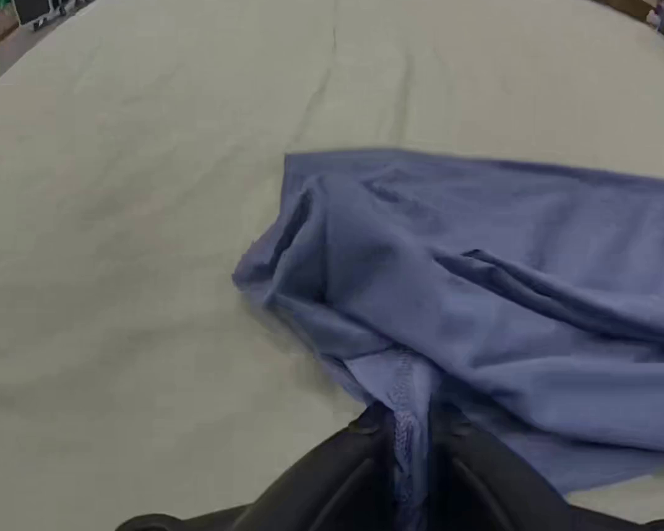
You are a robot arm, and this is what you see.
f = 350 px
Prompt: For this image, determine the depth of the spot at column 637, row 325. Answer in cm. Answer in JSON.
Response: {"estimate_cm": 14}

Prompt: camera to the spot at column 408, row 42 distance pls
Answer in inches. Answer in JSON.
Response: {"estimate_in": 15}

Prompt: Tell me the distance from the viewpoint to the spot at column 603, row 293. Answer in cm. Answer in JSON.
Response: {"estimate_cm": 16}

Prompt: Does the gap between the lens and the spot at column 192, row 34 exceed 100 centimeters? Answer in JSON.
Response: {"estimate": false}

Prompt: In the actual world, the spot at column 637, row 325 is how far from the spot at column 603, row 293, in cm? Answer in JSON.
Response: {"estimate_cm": 3}

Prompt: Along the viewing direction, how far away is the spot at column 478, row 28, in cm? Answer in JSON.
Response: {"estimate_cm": 44}

